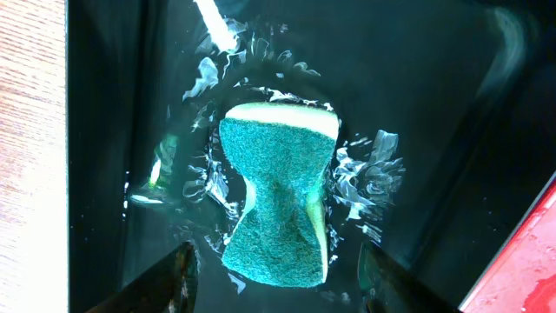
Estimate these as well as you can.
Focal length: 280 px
What left-right and up-down translation of the end effector aligns it with the green sponge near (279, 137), leaving depth alone, in inches? Format: JSON Count right and down as positive.
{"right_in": 0.0, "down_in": -1.0}
How far forward, along the gripper's axis, is the green sponge from the tips of the jaws, in inches? Format: JSON
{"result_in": 1.6}
